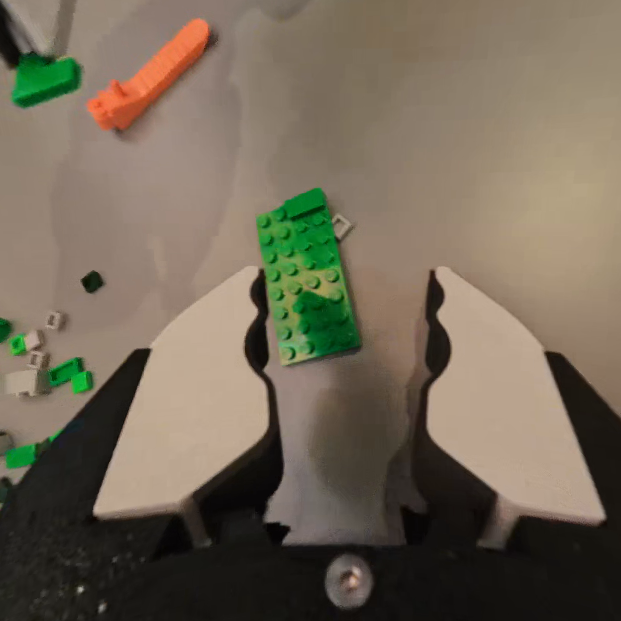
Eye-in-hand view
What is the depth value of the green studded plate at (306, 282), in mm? 159 mm from the camera.
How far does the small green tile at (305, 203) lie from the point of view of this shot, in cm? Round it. Somewhere near 16 cm.
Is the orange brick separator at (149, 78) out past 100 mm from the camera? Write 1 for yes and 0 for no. 1
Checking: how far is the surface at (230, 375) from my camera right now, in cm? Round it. Its depth is about 9 cm.
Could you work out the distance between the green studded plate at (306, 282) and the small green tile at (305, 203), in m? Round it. About 0.03 m, straight-line.
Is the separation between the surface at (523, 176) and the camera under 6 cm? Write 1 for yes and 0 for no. 0
